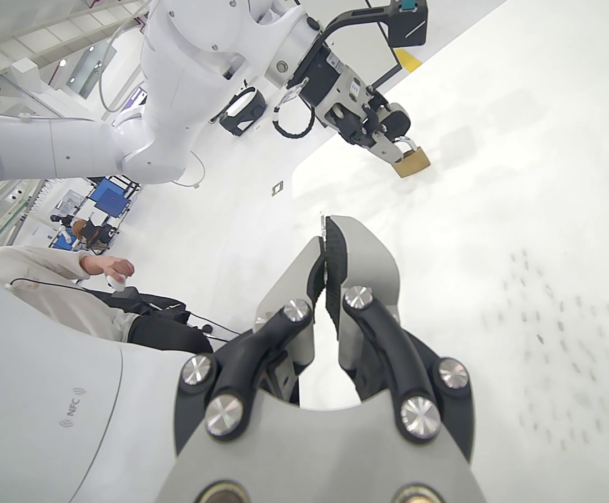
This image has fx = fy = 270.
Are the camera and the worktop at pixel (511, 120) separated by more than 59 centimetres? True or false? False
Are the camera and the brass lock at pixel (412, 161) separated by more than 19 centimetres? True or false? True
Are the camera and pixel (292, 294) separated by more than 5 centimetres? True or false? True
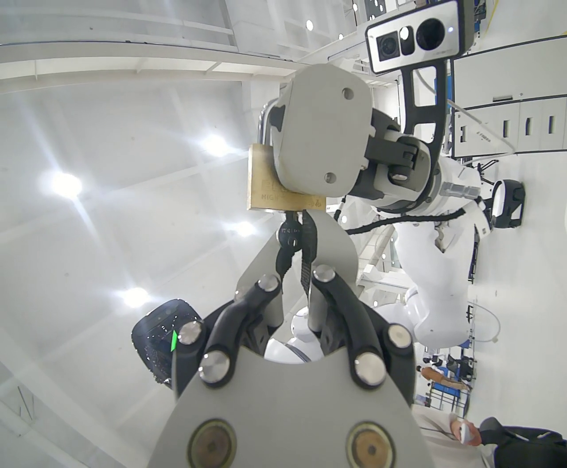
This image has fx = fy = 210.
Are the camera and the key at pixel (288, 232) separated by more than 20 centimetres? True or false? False
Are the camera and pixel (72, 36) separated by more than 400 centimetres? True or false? False
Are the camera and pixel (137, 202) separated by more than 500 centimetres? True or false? False
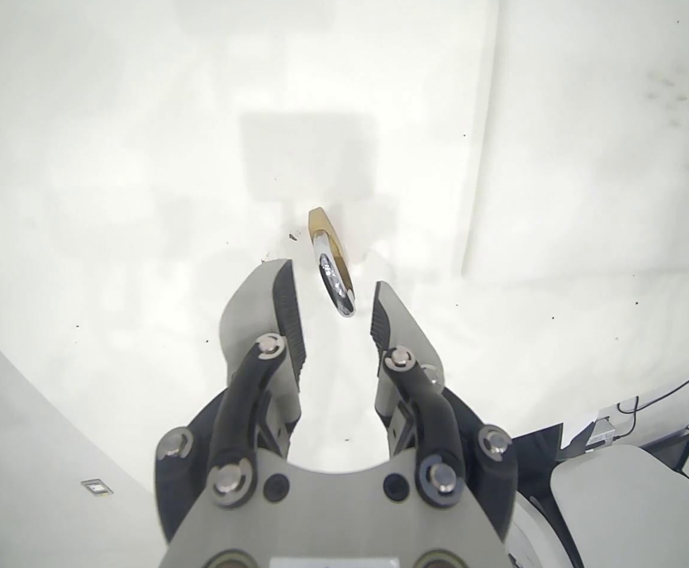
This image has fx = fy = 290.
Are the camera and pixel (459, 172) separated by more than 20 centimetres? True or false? False
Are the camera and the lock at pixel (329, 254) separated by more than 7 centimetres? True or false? True
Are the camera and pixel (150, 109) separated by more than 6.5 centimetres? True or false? True
